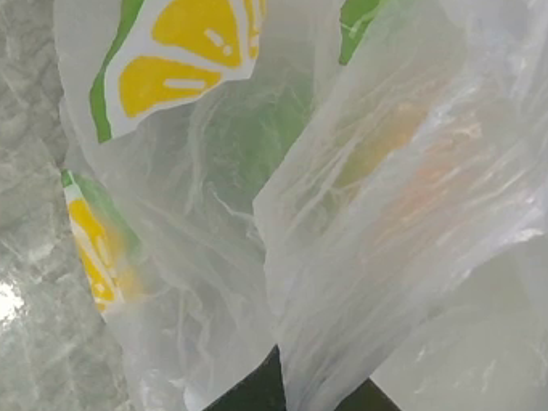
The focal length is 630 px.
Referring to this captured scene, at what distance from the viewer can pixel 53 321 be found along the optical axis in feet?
0.916

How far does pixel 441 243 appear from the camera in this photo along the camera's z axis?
0.260 feet

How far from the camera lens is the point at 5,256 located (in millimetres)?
266

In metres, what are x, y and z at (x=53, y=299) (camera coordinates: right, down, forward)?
(-0.093, 0.041, 0.278)

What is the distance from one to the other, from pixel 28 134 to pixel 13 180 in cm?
1.9

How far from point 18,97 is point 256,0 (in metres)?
0.131

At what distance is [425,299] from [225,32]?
11.1cm

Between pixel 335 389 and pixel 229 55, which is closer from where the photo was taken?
pixel 335 389

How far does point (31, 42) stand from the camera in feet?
0.842

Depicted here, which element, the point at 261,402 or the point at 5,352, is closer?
the point at 261,402

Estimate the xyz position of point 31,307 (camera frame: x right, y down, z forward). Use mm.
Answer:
(-101, 43, 274)

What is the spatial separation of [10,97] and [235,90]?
0.114m

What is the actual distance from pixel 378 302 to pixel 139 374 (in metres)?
0.237

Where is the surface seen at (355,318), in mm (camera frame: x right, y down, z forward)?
(10, 14, 78)

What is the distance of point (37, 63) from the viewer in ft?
0.849

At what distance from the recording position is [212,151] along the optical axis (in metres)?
0.196

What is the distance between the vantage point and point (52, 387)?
0.932 feet

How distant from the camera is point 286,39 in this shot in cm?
17.3

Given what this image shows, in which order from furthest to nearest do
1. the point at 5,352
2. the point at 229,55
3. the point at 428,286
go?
the point at 5,352, the point at 229,55, the point at 428,286

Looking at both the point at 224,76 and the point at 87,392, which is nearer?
the point at 224,76

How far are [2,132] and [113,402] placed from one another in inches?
5.12

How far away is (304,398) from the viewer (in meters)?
0.093

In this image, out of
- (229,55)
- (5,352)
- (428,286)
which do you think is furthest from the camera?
(5,352)
